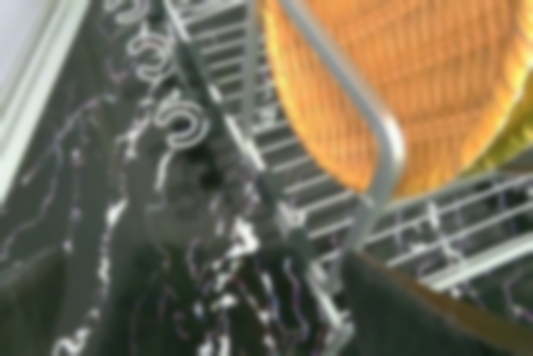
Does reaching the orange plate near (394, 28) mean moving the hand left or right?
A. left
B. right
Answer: B
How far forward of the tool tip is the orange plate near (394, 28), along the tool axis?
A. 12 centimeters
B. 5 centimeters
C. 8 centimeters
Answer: A
